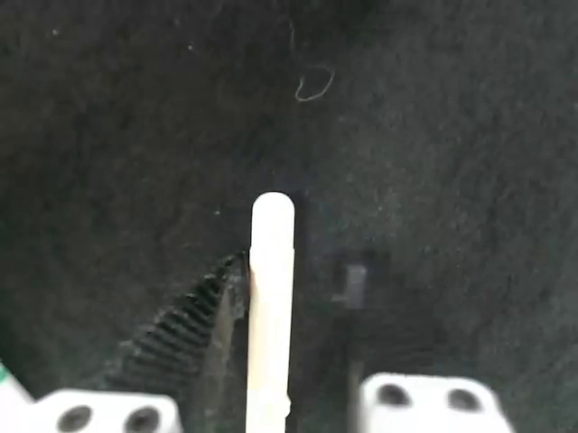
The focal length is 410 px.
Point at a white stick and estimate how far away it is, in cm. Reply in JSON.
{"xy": [270, 297], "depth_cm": 12.7}
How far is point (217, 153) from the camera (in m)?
0.12
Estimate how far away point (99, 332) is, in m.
0.13
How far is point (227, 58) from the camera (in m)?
0.11
